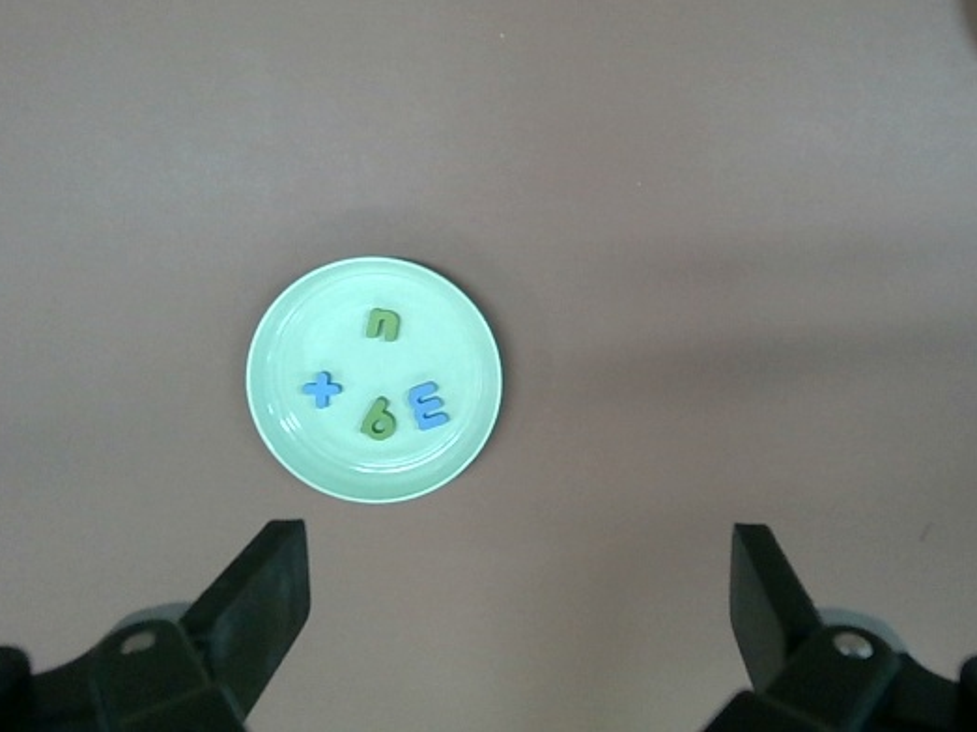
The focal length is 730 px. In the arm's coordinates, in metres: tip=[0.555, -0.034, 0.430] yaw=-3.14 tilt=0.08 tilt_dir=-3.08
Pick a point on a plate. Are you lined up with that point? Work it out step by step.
Plate: pixel (374, 359)
Where the gripper would land: (512, 323)
Offset right in the picture ≈ -0.112 m
Offset up in the picture ≈ -0.026 m
Picture right, in the arm's axes = (cos(yaw), sin(yaw)) = (cos(-3.14), sin(-3.14)) = (-1.000, -0.002)
Picture up, in the arm's axes = (-sin(yaw), cos(yaw)) = (0.002, -1.000)
Move = offset right * picture right + offset up * picture up = -0.112 * (-1.000, -0.002) + (-0.026) * (0.002, -1.000) = (0.112, 0.026) m
Target = tip + move = (0.555, -0.034) + (0.112, 0.026) = (0.667, -0.008) m
Distance to move = sqrt(0.112^2 + 0.026^2) = 0.115 m
Lined up (within 0.02 m)? 0.115 >= 0.02, so no
